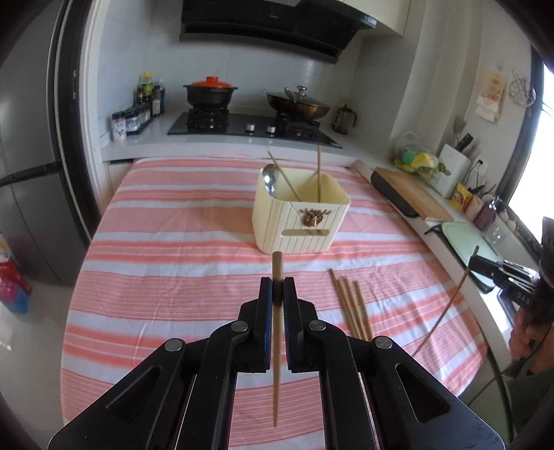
How far is the spot at pixel (246,288) to the spot at pixel (412,177), in millimeters?
888 millimeters

Say which is more distant from the camera: the spot at pixel (246,288) or the spot at pixel (293,47).
the spot at pixel (293,47)

Range to the spot at pixel (293,274), in millimeters?
382 millimeters

Report the depth value at the spot at pixel (262,129). Give it in millimeters.
870 millimeters

Along the viewing direction, how far away is the spot at pixel (273,50), in millimeters?
901 millimeters

